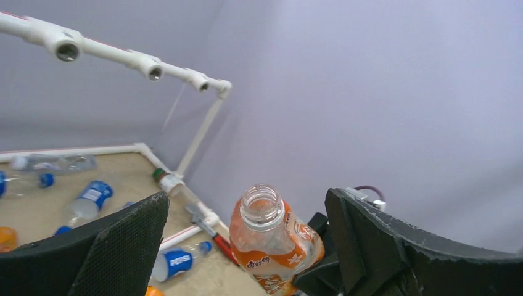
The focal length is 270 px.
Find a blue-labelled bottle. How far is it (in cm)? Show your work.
Location: (177, 259)
Opposite edges: (176, 247), (186, 271)
Size in the image = sqrt((186 - 176)^2 + (271 - 247)^2) = 26 px
True size ≈ 5.8 cm
Depth = focal length * true size / size in the image = 270 * 5.8 / 26 = 60.2 cm
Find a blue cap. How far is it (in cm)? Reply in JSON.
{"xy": [46, 177], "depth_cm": 60.7}
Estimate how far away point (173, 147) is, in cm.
99.8
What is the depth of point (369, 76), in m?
0.69
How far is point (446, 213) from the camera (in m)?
0.64
